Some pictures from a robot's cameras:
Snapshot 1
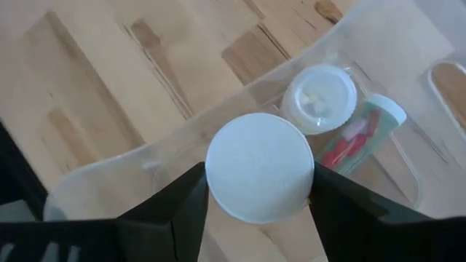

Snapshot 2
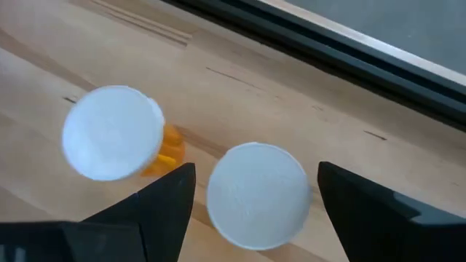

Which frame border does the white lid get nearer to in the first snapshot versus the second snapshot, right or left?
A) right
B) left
A)
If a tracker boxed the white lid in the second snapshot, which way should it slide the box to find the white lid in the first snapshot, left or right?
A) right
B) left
A)
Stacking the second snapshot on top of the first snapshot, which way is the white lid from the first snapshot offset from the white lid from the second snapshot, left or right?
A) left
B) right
B)
